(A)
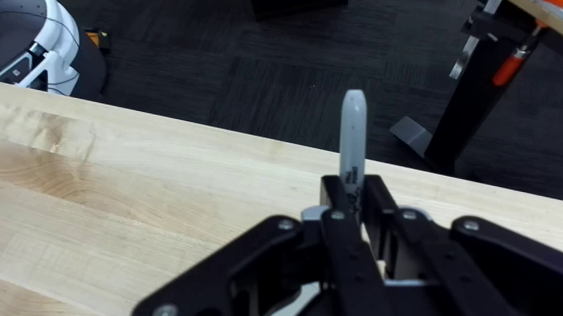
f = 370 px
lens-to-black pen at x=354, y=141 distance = 0.16 metres
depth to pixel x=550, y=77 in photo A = 1.29 metres
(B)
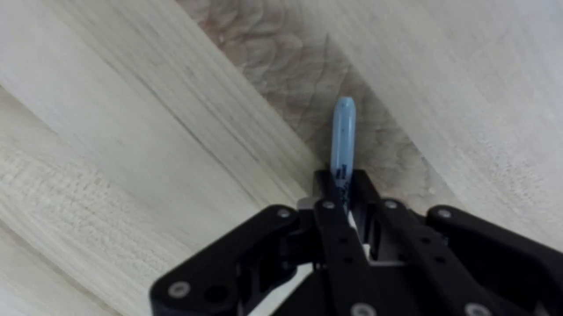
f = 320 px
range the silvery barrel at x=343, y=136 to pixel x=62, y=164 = 0.14 metres
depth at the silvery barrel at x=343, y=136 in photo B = 0.16 metres
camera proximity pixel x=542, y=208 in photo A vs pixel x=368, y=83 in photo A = Pixel x=542, y=208 in photo A
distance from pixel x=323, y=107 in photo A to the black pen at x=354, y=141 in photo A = 1.20 metres
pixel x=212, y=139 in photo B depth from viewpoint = 0.16 metres
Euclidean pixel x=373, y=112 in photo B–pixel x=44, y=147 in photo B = 0.16 metres
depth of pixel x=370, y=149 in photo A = 1.25 metres
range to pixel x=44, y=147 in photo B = 0.16 metres
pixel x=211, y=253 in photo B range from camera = 0.10 metres
